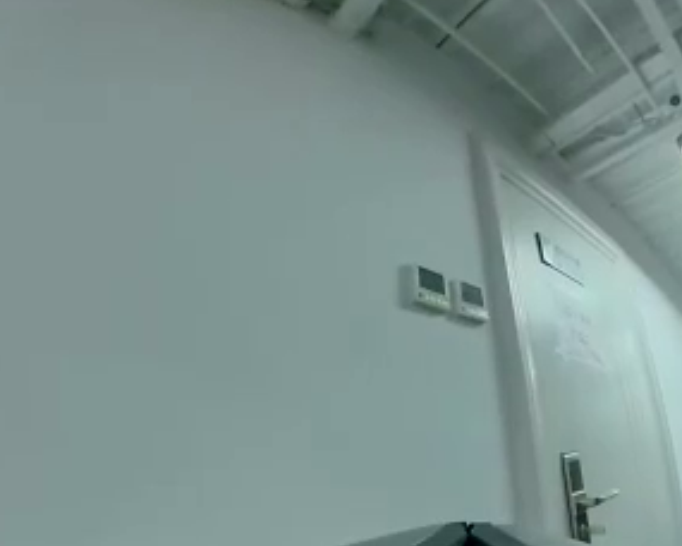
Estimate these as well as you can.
what is distance of point <644, 494> to the camera
[mm] Roughly is fine.
806 mm
Estimate the camera's range to point <156, 300>. [mm] Roughly is fine.
476 mm
what depth is point <628, 389> at
[mm] Roughly is fine.
1031 mm
What is the depth value of point <302, 472>? [mm] Roughly is fine.
445 mm
